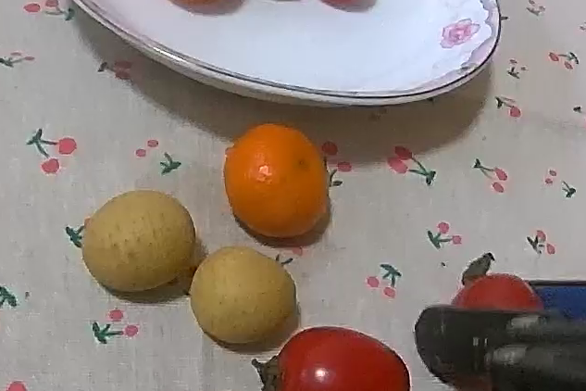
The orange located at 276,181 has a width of 3.1 cm.
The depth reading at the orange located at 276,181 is 19.9 cm.
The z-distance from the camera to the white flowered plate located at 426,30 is 26.8 cm.
